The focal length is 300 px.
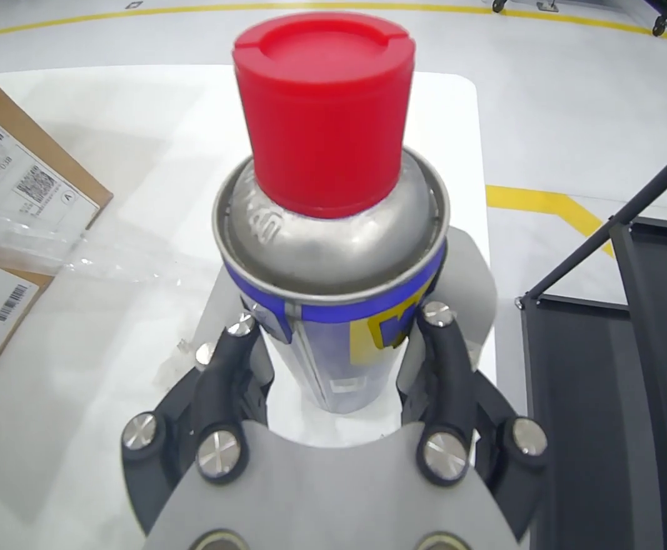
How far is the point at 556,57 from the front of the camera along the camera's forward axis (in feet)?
4.33

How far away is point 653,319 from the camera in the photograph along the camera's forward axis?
1.242 ft

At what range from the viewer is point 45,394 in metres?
0.24

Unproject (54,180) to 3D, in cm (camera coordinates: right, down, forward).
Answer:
(-24.7, -8.2, 25.0)

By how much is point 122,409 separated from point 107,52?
7.330 ft

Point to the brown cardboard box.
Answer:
[12,138]

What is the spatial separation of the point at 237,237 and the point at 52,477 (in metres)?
0.28

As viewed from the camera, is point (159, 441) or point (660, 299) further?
point (660, 299)

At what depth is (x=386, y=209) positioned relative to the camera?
69 millimetres

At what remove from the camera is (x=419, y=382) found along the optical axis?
8.8cm

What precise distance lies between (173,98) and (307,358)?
42.3cm

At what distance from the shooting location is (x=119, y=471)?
0.21 metres

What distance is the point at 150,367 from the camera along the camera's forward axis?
0.24 m

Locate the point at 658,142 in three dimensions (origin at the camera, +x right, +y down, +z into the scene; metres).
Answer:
(1.367, -0.547, 1.053)

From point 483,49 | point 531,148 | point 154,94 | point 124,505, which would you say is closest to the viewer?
point 124,505

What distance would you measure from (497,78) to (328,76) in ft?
5.66

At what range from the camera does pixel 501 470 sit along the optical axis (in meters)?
0.07

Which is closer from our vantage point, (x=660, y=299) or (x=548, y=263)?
(x=660, y=299)
